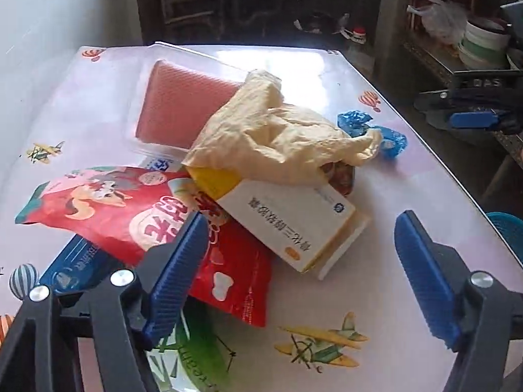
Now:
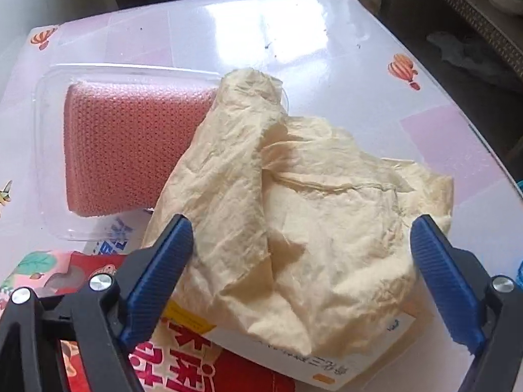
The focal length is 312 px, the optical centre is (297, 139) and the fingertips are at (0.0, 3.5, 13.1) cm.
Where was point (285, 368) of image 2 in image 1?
[266, 237]
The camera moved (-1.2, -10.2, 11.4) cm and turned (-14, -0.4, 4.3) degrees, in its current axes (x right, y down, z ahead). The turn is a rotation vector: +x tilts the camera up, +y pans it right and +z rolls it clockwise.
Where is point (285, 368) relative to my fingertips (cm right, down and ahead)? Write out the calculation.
Same point in image 1: (266, 237)
Lens distortion: too large to triangulate
Depth ≈ 12.5 cm
Right of the camera ≈ -0.6 cm
Down from the camera ≈ 11.4 cm
Offset = (right, down, depth) − fingertips = (-0.6, 11.4, 12.5) − (0.0, 3.5, 13.1) = (-0.6, 7.9, -0.6) cm
Is that point where the fingertips would close? no
